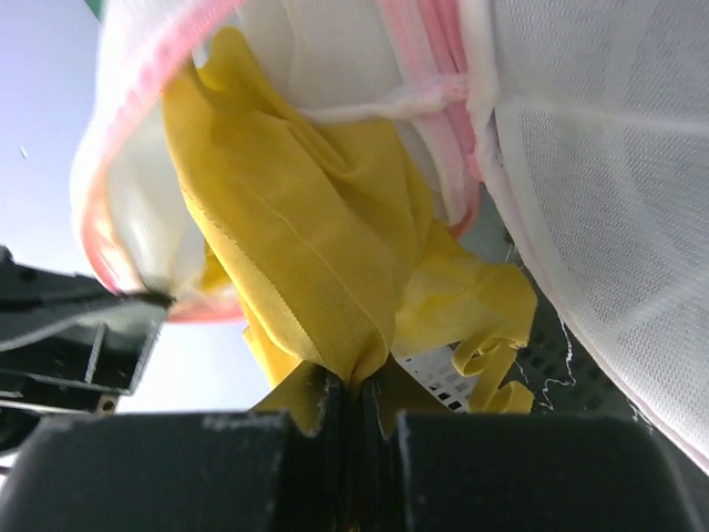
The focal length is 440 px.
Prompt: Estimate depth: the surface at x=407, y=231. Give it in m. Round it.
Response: The estimated depth of the surface at x=407, y=231 from the camera is 0.12 meters.

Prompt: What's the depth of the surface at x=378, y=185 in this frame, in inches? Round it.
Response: The surface at x=378, y=185 appears at a camera distance of 5 inches.

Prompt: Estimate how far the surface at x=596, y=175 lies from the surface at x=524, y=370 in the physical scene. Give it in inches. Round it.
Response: The distance from the surface at x=524, y=370 to the surface at x=596, y=175 is 6 inches.

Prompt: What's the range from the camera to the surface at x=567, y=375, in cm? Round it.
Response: The depth of the surface at x=567, y=375 is 20 centimeters.

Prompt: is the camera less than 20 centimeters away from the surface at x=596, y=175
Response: yes

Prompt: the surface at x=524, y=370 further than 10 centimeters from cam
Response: yes

